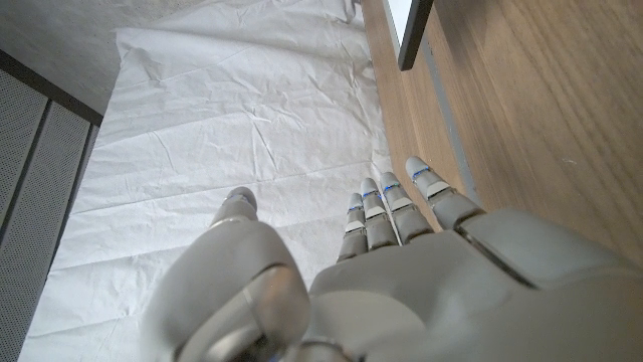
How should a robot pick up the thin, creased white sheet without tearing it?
Pinch it gently near an edge and lift it slowly.
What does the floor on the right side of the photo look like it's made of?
Brown wood
Estimate how far from the lens the spot at pixel column 266, row 138 is. In mm, please. No need to be exact.
589
Please tell me the depth of the point near column 414, row 29 as seen from the camera. In mm, please. No need to be exact.
179
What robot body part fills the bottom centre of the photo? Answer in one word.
Hand
